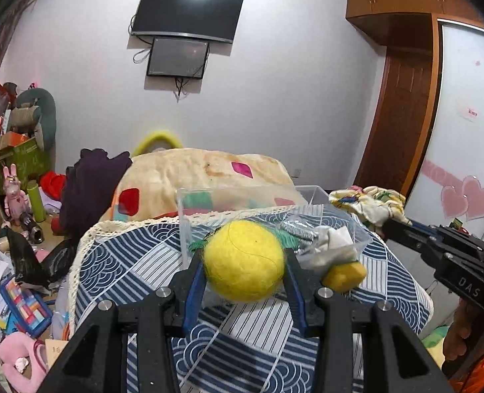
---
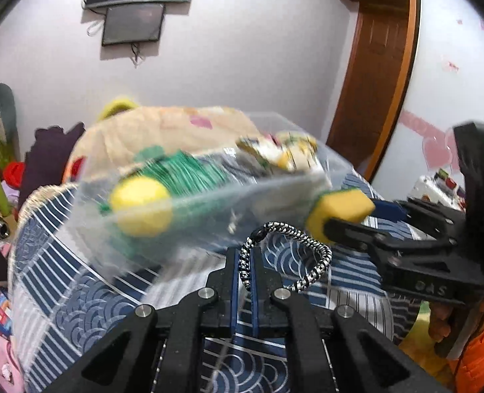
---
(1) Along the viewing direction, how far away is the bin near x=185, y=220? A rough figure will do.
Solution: Approximately 14 cm.
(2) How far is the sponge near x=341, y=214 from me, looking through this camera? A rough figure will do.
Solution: Approximately 15 cm.
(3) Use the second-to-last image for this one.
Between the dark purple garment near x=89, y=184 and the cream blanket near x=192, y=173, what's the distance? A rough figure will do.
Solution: Approximately 37 cm.
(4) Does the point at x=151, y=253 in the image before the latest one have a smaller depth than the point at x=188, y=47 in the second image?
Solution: Yes.
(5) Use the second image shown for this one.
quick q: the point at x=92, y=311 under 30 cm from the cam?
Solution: Yes.
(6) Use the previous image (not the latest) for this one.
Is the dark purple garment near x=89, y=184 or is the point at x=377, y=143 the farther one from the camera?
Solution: The point at x=377, y=143.
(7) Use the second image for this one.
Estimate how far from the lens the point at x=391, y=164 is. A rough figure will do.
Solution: Approximately 107 cm.
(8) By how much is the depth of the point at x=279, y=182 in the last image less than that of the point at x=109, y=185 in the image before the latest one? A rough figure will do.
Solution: 43 cm.
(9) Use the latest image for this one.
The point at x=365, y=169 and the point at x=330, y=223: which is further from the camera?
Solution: The point at x=365, y=169.
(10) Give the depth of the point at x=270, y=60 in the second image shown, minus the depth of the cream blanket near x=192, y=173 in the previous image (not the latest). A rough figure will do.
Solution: 75 cm.
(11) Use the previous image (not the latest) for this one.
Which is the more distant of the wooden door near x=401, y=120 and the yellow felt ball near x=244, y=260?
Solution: The wooden door.
